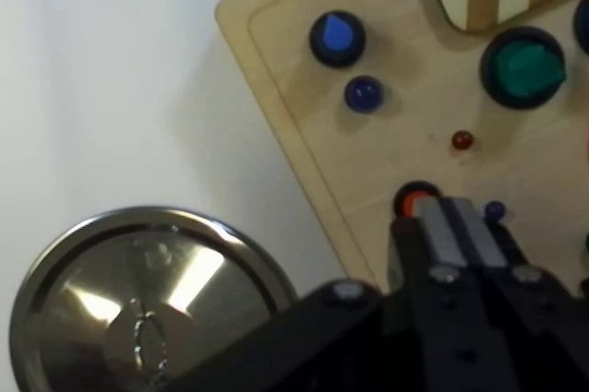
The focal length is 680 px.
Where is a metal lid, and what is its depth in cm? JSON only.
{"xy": [154, 284], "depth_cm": 22.8}
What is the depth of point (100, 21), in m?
0.22
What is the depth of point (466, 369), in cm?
9.6
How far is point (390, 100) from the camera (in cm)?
18.3
